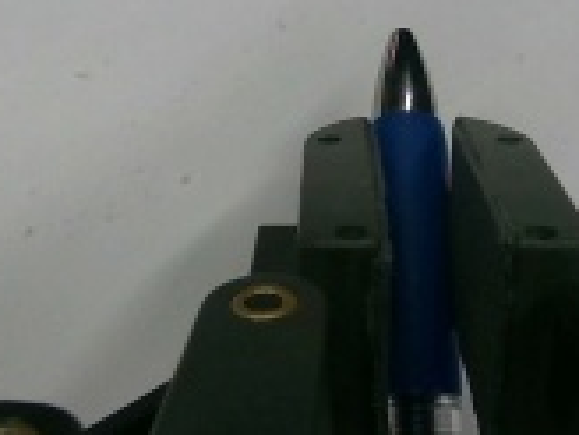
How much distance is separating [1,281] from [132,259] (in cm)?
2.0

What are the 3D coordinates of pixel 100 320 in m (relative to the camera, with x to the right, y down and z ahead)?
(-0.028, 0.016, 0.120)

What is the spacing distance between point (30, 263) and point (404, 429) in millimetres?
68

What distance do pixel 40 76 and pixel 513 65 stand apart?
8.7cm

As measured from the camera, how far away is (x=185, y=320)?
0.120m

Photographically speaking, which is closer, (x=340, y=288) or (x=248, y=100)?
(x=340, y=288)

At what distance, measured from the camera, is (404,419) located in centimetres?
8.6

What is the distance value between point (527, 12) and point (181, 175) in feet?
0.250

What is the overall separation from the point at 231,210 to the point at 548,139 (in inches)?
2.32

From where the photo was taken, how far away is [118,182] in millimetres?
131

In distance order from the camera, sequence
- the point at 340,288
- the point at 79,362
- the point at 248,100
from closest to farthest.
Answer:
1. the point at 340,288
2. the point at 79,362
3. the point at 248,100

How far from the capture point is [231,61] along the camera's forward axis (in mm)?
143

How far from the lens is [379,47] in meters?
0.145

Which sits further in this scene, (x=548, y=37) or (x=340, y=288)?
(x=548, y=37)

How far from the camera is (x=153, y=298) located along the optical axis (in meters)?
0.122

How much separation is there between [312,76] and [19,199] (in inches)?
2.16

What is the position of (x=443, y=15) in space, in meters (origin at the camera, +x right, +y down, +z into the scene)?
(0.030, -0.040, 0.149)

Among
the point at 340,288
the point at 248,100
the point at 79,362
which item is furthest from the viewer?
the point at 248,100

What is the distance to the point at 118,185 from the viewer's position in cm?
13.1

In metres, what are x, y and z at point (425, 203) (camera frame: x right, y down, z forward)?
(0.017, -0.002, 0.095)

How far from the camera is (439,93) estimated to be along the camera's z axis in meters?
0.141

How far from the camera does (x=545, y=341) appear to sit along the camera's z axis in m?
0.069

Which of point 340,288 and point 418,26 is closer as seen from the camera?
point 340,288
